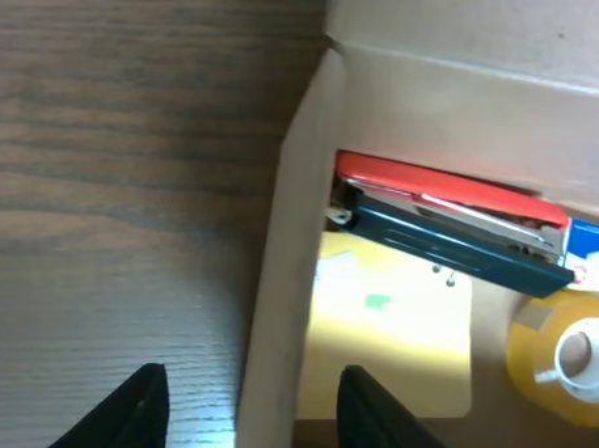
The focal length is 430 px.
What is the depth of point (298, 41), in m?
0.195
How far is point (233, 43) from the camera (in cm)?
19.3
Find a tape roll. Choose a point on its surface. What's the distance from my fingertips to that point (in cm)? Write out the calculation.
Where the fingertips would meet: at (246, 386), depth ≈ 9.5 cm
Tape roll: at (597, 394), depth ≈ 18.0 cm
Forward = object depth − fingertip depth = 18.0 − 9.5 = 8.5 cm
Right of the fingertips ≈ 14.9 cm
Down from the fingertips ≈ 3.4 cm
Distance = √(forward² + right² + down²) = √(8.5² + 14.9² + 3.4²) = 17.5 cm
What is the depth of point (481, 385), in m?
0.194
